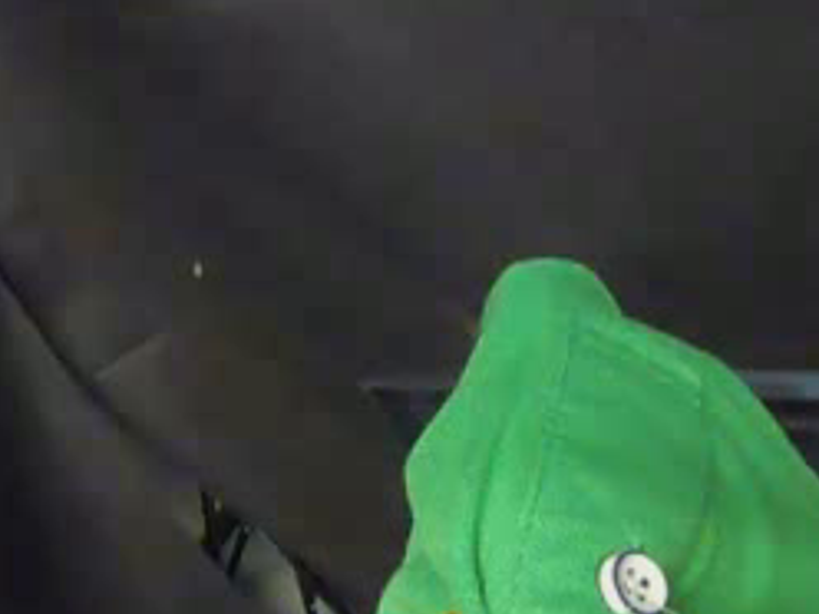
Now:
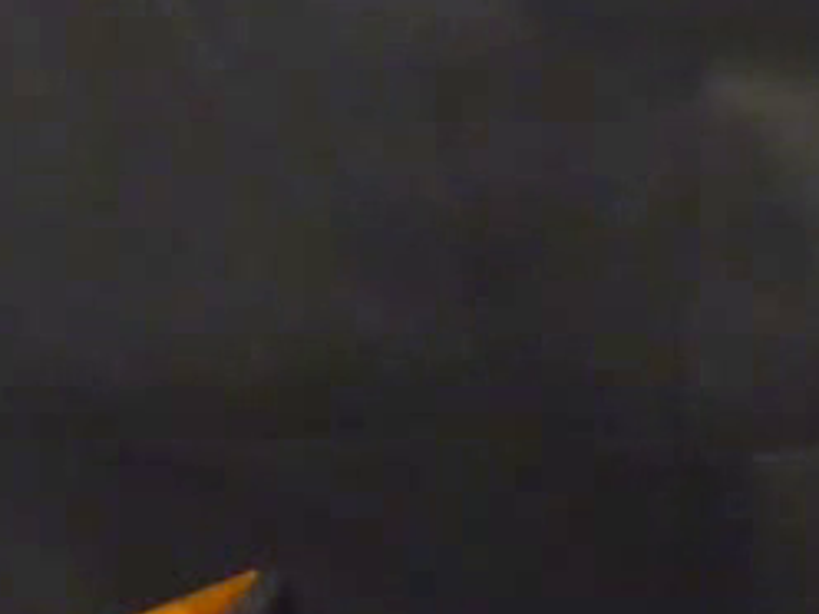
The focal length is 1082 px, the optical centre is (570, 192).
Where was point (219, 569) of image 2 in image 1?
hidden
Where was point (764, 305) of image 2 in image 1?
out of view
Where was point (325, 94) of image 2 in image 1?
[812, 85]
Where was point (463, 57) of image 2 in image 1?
out of view
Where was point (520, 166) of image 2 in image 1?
out of view
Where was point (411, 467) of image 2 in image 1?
out of view
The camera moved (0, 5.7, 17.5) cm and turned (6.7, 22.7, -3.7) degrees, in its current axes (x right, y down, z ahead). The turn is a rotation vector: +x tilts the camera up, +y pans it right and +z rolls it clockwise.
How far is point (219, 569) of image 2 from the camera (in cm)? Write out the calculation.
Match in image 1: hidden, so can't triangulate
Depth by eye ≈ 65.0 cm
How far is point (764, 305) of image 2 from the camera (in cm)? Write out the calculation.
Match in image 1: out of view, so can't triangulate
Depth by eye ≈ 57.5 cm
